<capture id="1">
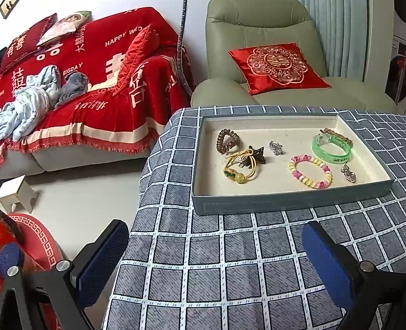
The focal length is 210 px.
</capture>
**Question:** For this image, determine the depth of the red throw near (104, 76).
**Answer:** 1.27 meters

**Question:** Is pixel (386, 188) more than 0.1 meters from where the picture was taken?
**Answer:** yep

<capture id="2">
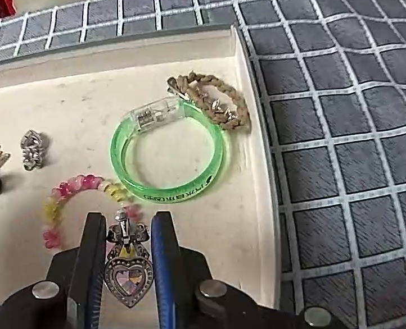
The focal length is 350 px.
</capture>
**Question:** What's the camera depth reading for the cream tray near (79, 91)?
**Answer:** 0.27 meters

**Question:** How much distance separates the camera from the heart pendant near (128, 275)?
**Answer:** 0.12 meters

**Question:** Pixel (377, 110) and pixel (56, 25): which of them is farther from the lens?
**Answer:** pixel (56, 25)

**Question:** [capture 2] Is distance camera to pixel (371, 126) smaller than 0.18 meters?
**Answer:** nope

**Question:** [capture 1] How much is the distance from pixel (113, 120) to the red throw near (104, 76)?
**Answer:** 0.63 meters

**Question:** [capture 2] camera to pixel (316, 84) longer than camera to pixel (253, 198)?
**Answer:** yep

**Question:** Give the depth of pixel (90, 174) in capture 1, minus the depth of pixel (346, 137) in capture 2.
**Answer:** 1.01 meters

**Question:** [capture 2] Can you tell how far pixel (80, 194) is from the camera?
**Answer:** 0.22 meters

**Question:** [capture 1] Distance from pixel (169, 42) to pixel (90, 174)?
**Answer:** 1.05 meters

